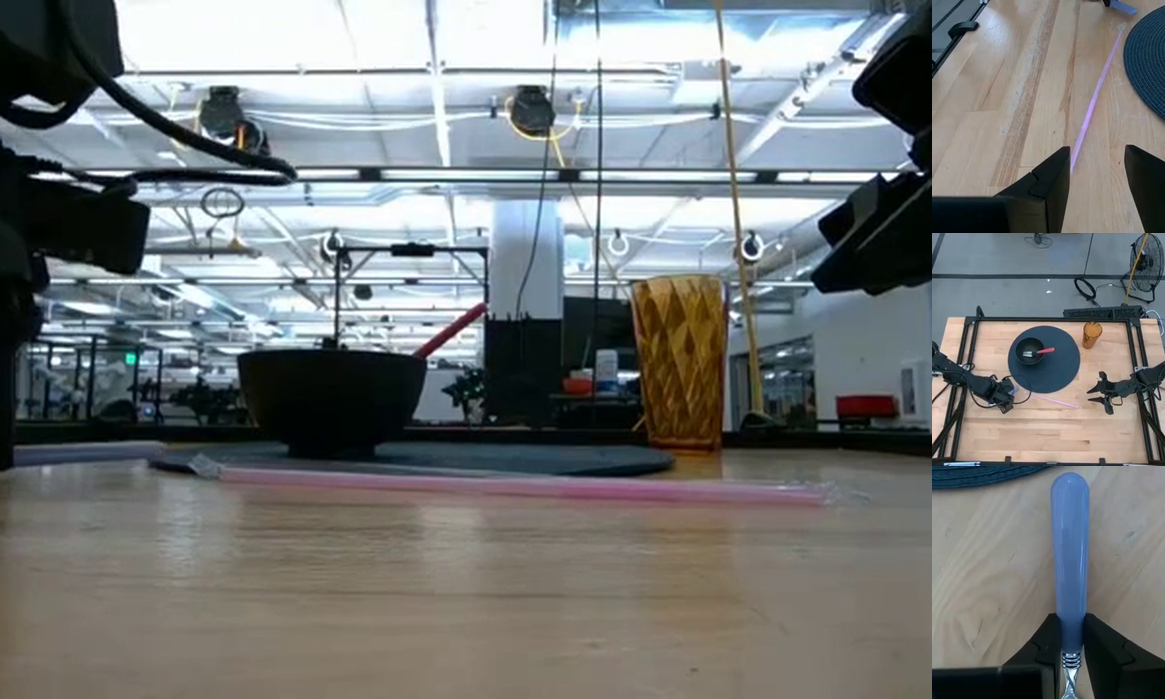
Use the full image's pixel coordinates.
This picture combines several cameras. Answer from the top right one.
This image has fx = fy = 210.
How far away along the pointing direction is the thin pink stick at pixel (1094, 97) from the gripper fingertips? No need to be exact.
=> Approx. 17cm.
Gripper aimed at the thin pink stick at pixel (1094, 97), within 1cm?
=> no
